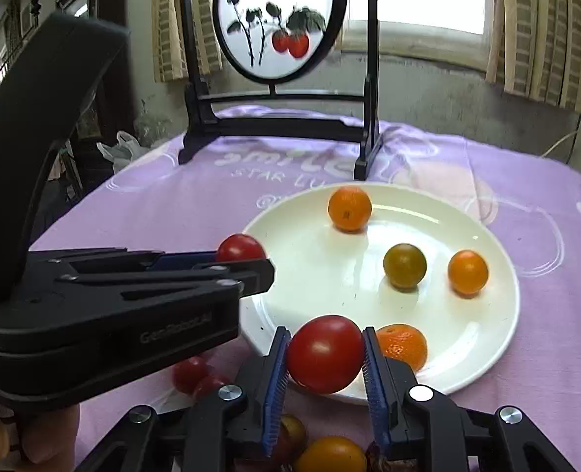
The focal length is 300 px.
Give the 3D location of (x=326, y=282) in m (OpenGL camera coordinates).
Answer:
(0.032, -0.042, -0.269)

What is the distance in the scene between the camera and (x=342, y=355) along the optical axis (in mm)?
97

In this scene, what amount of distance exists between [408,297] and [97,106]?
1.667 metres

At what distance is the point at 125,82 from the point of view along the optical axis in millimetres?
1317

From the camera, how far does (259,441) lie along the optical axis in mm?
60

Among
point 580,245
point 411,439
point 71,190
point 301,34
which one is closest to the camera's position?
point 411,439

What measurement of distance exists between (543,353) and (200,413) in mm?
260

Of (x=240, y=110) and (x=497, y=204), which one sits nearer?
(x=497, y=204)

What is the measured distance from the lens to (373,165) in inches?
17.86

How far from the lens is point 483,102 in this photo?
2.644 ft

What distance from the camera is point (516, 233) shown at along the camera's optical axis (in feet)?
0.939

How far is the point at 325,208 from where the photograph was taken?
0.337 metres

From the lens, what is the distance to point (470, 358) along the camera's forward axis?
176mm

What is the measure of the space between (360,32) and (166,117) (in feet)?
3.365

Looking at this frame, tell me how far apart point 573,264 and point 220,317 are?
371 millimetres

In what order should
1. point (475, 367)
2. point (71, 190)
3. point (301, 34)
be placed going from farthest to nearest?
point (71, 190) → point (301, 34) → point (475, 367)

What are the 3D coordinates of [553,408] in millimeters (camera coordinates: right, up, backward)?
(194, -127, -134)

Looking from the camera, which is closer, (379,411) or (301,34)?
(379,411)

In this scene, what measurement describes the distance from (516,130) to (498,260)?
0.906 metres

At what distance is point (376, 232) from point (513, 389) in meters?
0.209

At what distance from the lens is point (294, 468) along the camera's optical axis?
0.442ft

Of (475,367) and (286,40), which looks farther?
(286,40)

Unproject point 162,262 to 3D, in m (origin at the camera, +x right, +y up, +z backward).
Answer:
(-0.067, -0.013, -0.149)
